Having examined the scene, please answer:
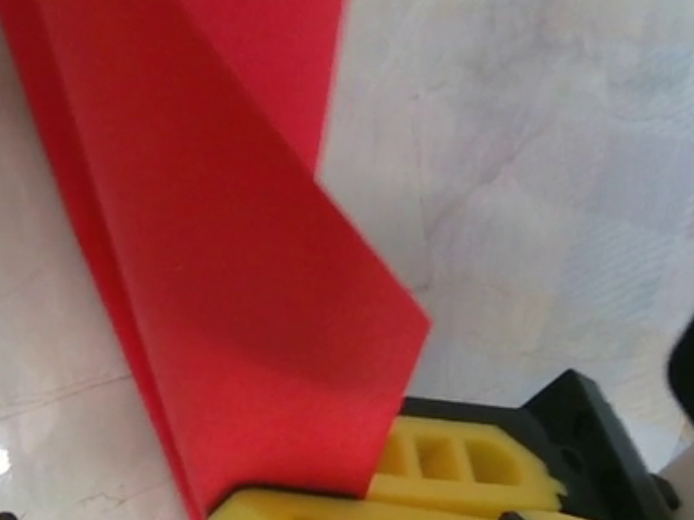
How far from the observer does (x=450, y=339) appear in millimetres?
235

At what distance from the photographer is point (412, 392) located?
8.88 inches

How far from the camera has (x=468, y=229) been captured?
0.223 metres

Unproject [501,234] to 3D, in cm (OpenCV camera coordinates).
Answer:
(4.9, -0.8, 24.1)

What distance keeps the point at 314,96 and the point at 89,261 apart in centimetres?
5.7

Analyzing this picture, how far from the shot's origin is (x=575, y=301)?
31.8 centimetres

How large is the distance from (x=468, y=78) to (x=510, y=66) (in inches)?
0.89

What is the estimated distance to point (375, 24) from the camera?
0.160 m

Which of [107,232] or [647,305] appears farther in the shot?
[647,305]

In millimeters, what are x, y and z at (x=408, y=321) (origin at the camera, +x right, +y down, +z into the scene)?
(9, 9, 108)

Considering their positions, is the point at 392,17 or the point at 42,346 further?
the point at 392,17

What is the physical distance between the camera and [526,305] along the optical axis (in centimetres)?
27.6

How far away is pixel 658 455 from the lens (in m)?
0.573

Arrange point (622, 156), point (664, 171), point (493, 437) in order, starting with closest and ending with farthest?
point (493, 437), point (622, 156), point (664, 171)

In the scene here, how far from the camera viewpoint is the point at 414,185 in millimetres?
191

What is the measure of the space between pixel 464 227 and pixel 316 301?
12.5 cm

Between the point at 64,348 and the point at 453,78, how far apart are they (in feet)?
0.402

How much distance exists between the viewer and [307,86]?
143mm

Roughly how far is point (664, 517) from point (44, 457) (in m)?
0.125

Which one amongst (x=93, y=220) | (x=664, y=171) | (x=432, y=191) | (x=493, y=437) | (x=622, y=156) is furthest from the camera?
(x=664, y=171)

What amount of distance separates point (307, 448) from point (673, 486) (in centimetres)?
9.6

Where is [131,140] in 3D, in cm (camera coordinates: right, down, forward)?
(-2.8, -1.6, 9.0)

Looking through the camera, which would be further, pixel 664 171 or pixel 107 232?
pixel 664 171
